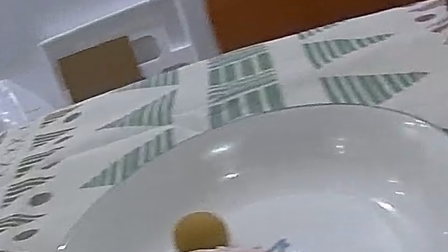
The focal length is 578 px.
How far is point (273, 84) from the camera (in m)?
0.43
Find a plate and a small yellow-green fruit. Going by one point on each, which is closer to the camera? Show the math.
Plate: pixel (443, 186), depth ≈ 24.0 cm
Small yellow-green fruit: pixel (200, 230), depth ≈ 28.5 cm
Comparison: 24.0 < 28.5
Answer: plate
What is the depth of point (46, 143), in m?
0.50
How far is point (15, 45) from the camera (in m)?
1.74
